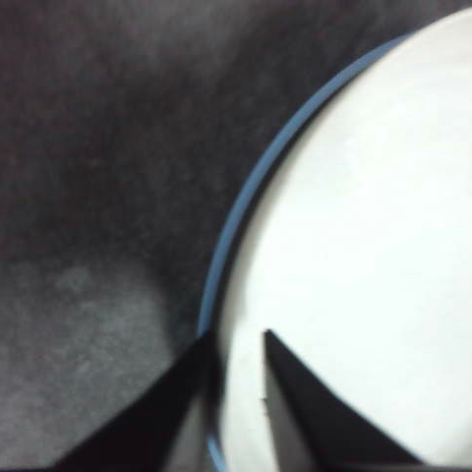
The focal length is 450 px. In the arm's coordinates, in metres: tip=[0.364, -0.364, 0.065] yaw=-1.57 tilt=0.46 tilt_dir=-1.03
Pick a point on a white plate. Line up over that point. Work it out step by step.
White plate: pixel (389, 246)
Spot straight below the gripper: (230, 332)
Offset right in the image: about 0.065 m
Offset up in the image: about 0.021 m
Image right, in the arm's axes = (cos(yaw), sin(yaw)) = (cos(-1.57), sin(-1.57)) = (0.001, -1.000)
Image up, in the arm's axes = (-sin(yaw), cos(yaw)) = (1.000, 0.001)
Move = offset right * image right + offset up * image up = 0.065 * (0.001, -1.000) + 0.021 * (1.000, 0.001) = (0.021, -0.065) m
Goal = tip + move = (0.364, -0.364) + (0.021, -0.065) = (0.385, -0.429) m
Length of the move = sqrt(0.021^2 + (-0.065)^2) = 0.068 m
Lined up to begin with (within 0.02 m)? 0.068 >= 0.02, so no
